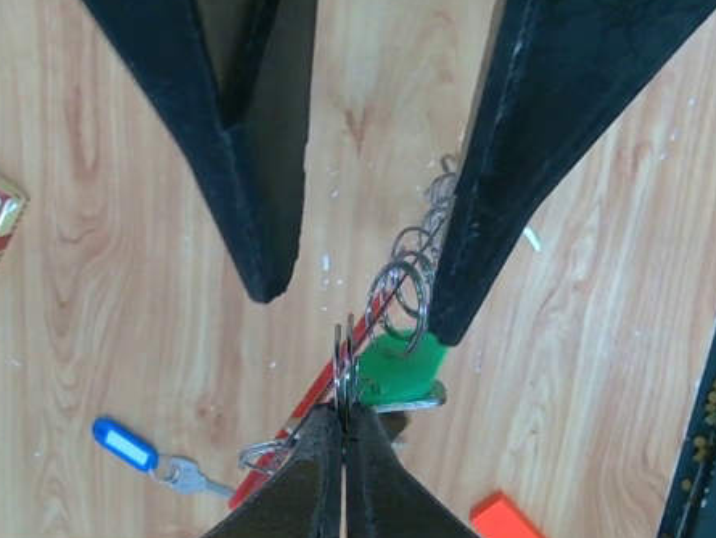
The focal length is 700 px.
Tell me: right or left, which direction moves the gripper toward the blue-tagged key at 115,435?
Left.
Will moving the gripper forward by 300mm overshoot the blue-tagged key at 115,435 at the fingertips?
Yep.
